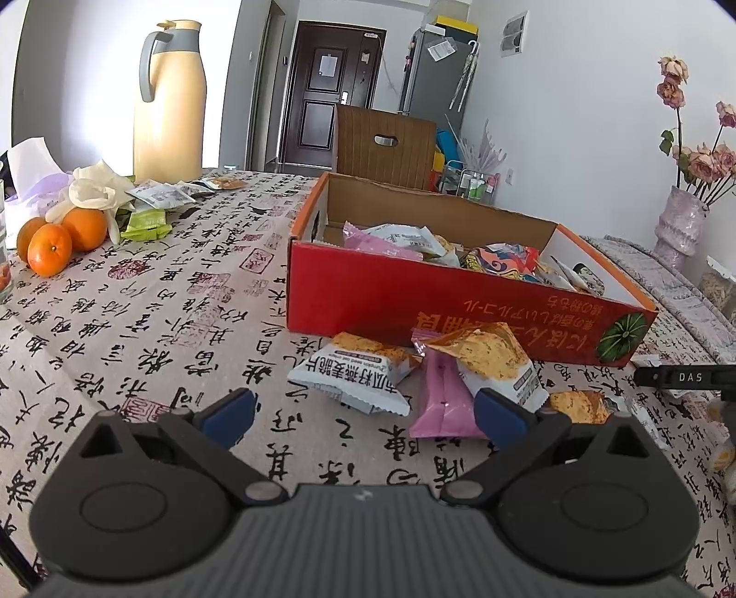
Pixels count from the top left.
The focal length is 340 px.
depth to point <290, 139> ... 429 cm
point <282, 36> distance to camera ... 307 cm
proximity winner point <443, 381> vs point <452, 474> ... Point <452, 474>
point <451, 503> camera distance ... 6 cm
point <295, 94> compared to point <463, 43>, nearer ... Point <463, 43>
